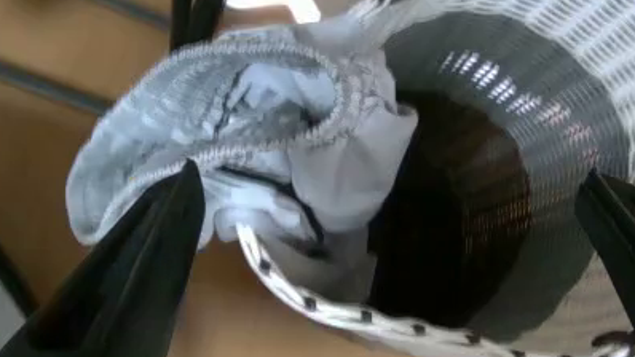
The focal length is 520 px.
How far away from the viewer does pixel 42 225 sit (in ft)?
2.099

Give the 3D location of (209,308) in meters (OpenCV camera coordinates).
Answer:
(-0.134, 0.165, 0.664)

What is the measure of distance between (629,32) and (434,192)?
0.359 m

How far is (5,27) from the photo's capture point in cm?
68.4

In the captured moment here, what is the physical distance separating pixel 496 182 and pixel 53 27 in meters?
0.641

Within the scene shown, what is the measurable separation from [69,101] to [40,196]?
124 mm

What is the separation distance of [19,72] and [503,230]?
2.220 ft

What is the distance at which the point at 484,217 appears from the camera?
2.607ft

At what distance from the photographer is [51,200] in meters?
0.650

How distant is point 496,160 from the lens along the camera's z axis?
0.765 m

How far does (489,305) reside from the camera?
650mm

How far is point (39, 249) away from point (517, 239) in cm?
61.7

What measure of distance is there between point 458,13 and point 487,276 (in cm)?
36.7

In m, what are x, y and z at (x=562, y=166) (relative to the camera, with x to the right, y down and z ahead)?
(0.328, -0.016, 0.677)

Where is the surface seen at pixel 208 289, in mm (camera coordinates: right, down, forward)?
(-136, 141, 667)

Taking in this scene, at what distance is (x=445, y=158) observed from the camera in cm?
80.2

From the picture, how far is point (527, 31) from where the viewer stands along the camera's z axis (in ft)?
1.937

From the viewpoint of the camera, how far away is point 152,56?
72.0cm
